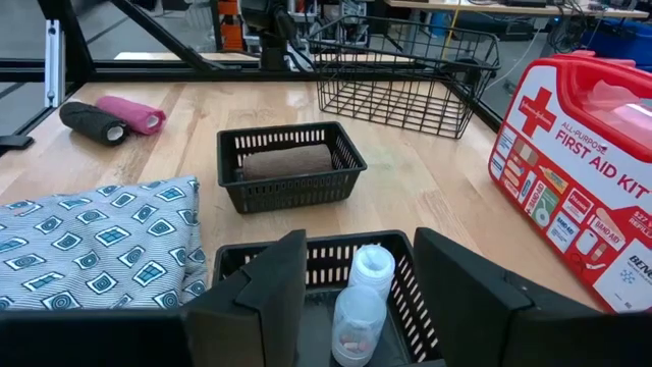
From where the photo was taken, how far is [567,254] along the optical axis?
0.323 metres

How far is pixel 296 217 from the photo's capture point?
1.203 ft

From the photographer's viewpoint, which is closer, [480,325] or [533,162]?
[480,325]

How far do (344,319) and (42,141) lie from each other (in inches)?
20.07

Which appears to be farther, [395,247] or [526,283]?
[395,247]

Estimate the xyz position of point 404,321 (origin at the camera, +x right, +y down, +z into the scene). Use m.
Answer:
(0.059, 0.104, 0.258)

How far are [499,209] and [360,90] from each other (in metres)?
0.382

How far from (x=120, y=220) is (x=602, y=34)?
142.51 inches

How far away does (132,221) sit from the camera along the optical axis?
280 mm

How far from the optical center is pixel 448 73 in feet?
2.339

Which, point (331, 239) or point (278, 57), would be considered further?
point (278, 57)

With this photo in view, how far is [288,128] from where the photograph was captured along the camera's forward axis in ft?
1.379

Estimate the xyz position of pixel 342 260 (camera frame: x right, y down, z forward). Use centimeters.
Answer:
(1.1, 6.1, 28.1)

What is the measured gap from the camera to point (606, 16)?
228.3 centimetres

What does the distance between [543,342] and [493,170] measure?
424mm

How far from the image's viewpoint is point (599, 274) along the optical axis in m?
0.291

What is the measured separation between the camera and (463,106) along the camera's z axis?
0.635m

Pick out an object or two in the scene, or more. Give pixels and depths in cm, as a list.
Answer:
- brown block (287, 161): 39.5 cm
- black block (93, 121): 44.8 cm
- pink block (130, 113): 47.8 cm
